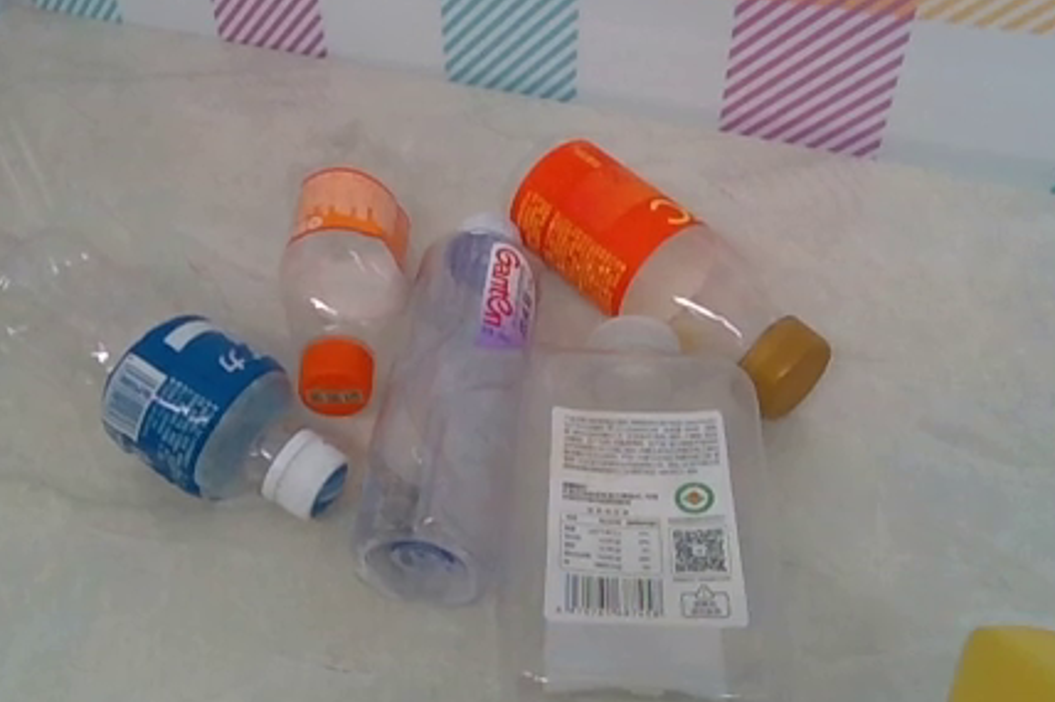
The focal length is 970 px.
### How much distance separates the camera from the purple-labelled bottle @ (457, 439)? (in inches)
It's about 13.6 in away.

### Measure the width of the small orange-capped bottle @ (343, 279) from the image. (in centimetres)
It measures about 5.2 cm.

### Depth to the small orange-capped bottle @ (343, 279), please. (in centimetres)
Estimated at 41.2 cm.

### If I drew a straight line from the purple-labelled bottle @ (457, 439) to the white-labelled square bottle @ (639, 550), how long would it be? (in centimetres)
Close to 7.6 cm.

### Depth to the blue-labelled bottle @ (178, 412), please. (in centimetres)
Roughly 35.7 cm from the viewpoint.

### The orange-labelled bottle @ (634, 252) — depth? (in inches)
Close to 15.9 in.

